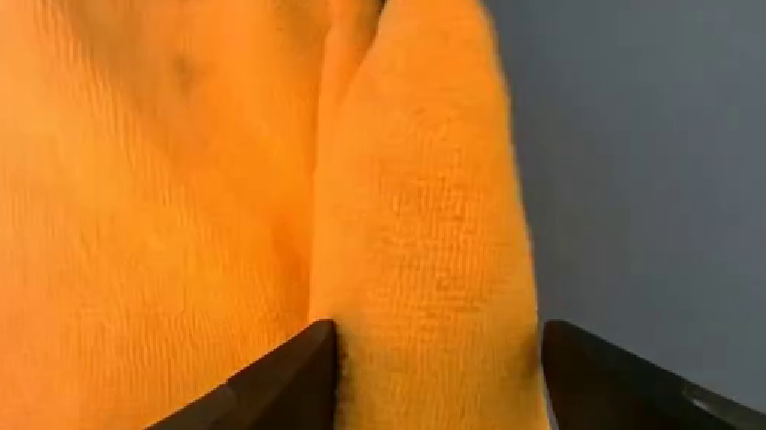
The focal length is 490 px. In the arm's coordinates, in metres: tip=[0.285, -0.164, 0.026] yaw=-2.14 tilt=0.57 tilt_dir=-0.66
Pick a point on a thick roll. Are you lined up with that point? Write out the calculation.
Thick roll: pixel (427, 286)
Where the gripper would land: (440, 345)
Error right in the image ≈ -0.003 m
Error up in the image ≈ 0.012 m
Image right, in the arm's axes = (cos(yaw), sin(yaw)) = (cos(-2.14), sin(-2.14)) = (-0.539, -0.842)
Image up, in the arm's axes = (-sin(yaw), cos(yaw)) = (0.842, -0.539)
Move = error right * image right + error up * image up = -0.003 * (-0.539, -0.842) + 0.012 * (0.842, -0.539) = (0.012, -0.004) m
Goal = tip + move = (0.285, -0.164) + (0.012, -0.004) = (0.297, -0.168) m
Length of the move = sqrt(0.012^2 + (-0.004)^2) = 0.013 m
Lined up (within 0.02 m)? 0.013 < 0.02, so yes
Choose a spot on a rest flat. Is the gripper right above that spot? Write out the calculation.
Rest flat: pixel (107, 212)
Where the gripper would land: (440, 345)
Error right in the image ≈ -0.087 m
Error up in the image ≈ 0.036 m
Image right, in the arm's axes = (cos(yaw), sin(yaw)) = (cos(-2.14), sin(-2.14)) = (-0.539, -0.842)
Image up, in the arm's axes = (-sin(yaw), cos(yaw)) = (0.842, -0.539)
Move = error right * image right + error up * image up = -0.087 * (-0.539, -0.842) + 0.036 * (0.842, -0.539) = (0.077, 0.054) m
Goal = tip + move = (0.285, -0.164) + (0.077, 0.054) = (0.362, -0.110) m
Length of the move = sqrt(0.077^2 + 0.054^2) = 0.094 m
Lined up (within 0.02 m)? 0.094 >= 0.02, so no
